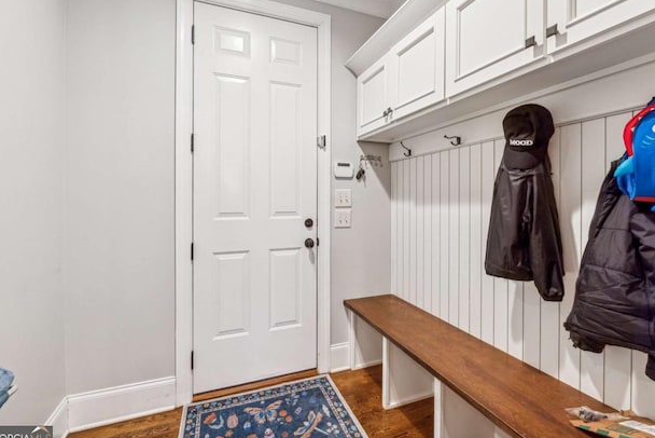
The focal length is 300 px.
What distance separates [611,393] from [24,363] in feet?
7.60

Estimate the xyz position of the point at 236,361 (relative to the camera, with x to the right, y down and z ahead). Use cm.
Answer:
(-60, 94, 202)

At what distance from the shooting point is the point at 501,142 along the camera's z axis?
1.48m

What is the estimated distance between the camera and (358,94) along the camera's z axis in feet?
7.48

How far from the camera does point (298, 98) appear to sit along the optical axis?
7.01 feet

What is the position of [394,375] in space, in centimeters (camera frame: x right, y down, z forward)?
(41, 94, 183)

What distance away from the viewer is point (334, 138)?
223 centimetres

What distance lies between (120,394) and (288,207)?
4.82ft

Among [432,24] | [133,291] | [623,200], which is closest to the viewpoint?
[623,200]

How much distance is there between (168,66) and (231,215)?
96 centimetres

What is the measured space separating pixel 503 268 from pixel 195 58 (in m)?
2.05

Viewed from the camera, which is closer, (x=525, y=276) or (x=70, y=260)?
(x=525, y=276)

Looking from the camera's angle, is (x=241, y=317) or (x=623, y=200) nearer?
(x=623, y=200)

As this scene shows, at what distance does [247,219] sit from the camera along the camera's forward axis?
2.03 meters

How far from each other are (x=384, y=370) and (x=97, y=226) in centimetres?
185

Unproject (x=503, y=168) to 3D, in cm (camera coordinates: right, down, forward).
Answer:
(76, -22, 131)

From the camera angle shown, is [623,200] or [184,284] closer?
[623,200]

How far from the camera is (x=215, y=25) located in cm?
192

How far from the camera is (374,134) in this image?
211 centimetres

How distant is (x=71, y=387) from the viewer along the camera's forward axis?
66.4 inches

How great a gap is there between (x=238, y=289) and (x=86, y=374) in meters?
0.91

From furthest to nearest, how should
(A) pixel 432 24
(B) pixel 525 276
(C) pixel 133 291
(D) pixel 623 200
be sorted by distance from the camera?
1. (C) pixel 133 291
2. (A) pixel 432 24
3. (B) pixel 525 276
4. (D) pixel 623 200

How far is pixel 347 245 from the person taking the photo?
2.28m
